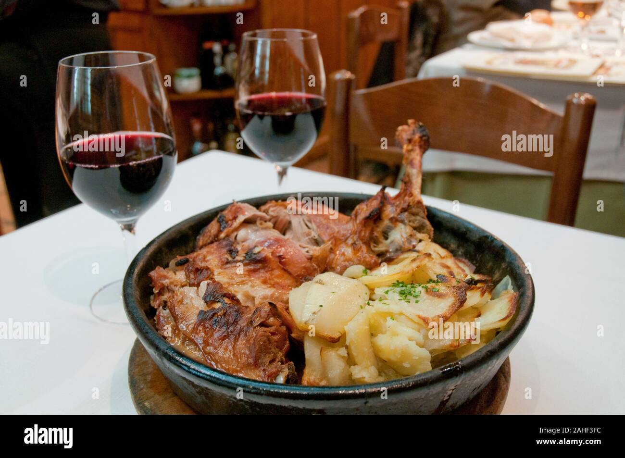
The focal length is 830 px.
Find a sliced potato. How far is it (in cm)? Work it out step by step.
Position in the image: (427, 300)
Opposite edges: (376, 293), (466, 299)
Size in pixels = √((466 - 376)² + (299 - 293)²) = 90 px
Actual size ≈ 6.3 cm
Distance from the camera = focal length × actual size / size in pixels = 830 × 6.3 / 90 = 58.1 cm
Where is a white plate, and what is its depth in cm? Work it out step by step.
Position in the image: (504, 45)
Opposite edges: (467, 39), (564, 43)
Size in pixels = √((564 - 467)² + (43 - 39)²) = 97 px
Actual size ≈ 19.2 cm
Distance from the camera = focal length × actual size / size in pixels = 830 × 19.2 / 97 = 164.3 cm
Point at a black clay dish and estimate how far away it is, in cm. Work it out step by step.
Position in the image: (330, 399)
Opposite edges: (139, 339), (527, 324)
Size in pixels = √((527 - 139)² + (339 - 324)²) = 388 px
Actual size ≈ 25.3 cm
Distance from the camera = focal length × actual size / size in pixels = 830 × 25.3 / 388 = 54.1 cm
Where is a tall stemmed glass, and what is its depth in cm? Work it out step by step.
Position in the image: (114, 143)
Opposite edges: (110, 51), (122, 321)
Size in pixels = √((122 - 110)² + (321 - 51)²) = 270 px
Actual size ≈ 23.0 cm
Distance from the camera = focal length × actual size / size in pixels = 830 × 23.0 / 270 = 70.7 cm
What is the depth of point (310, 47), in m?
0.87
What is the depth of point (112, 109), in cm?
69.2
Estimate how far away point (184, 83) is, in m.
2.18
